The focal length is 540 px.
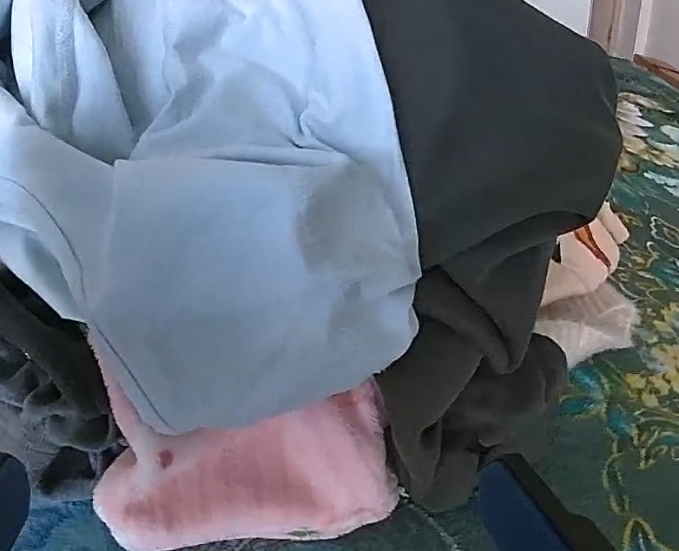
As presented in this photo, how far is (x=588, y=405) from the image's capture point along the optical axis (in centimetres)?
29.9

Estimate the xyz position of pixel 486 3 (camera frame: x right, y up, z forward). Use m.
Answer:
(0.064, 0.111, 0.194)

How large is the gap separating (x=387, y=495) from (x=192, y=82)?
20.0 cm

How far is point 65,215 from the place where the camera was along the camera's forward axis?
17.7 cm

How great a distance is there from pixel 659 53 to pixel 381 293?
338.6 cm

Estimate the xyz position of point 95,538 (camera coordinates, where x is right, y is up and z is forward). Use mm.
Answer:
(-116, -130, 217)

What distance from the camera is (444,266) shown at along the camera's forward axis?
0.21 metres

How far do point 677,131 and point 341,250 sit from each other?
85.4 cm

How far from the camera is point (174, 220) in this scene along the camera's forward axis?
0.516ft

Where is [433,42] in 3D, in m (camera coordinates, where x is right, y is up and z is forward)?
(0.041, 0.094, 0.200)

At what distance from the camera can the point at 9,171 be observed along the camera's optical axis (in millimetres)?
192

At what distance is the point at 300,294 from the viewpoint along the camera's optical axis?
0.526 ft

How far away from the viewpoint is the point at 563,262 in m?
0.32

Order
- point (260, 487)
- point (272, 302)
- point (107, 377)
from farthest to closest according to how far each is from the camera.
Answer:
point (260, 487) → point (107, 377) → point (272, 302)

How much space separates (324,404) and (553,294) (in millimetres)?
178

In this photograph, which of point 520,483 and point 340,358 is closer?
point 520,483

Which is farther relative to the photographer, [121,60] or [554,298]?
[554,298]

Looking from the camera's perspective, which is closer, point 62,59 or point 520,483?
point 520,483

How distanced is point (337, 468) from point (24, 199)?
0.17 m

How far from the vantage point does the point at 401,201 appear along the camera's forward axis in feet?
0.67

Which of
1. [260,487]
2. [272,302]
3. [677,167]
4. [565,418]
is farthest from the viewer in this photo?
[677,167]

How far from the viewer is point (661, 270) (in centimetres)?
42.1

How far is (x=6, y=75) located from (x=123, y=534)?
230 mm
